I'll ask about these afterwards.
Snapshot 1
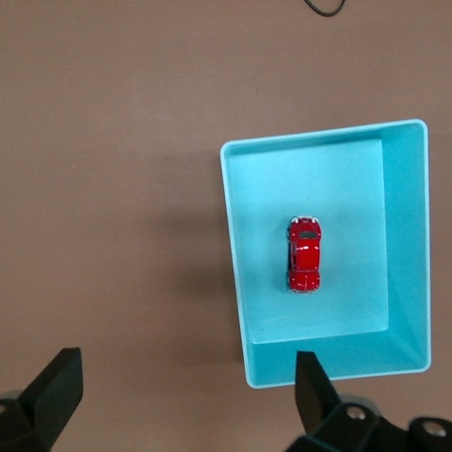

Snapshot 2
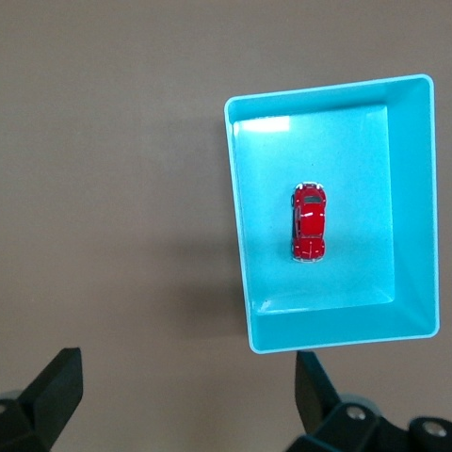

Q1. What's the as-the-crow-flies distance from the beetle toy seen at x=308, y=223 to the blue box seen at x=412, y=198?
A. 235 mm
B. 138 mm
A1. B

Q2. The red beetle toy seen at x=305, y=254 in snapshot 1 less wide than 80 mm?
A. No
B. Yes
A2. B

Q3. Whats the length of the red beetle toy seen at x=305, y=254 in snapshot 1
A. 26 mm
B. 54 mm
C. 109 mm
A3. C

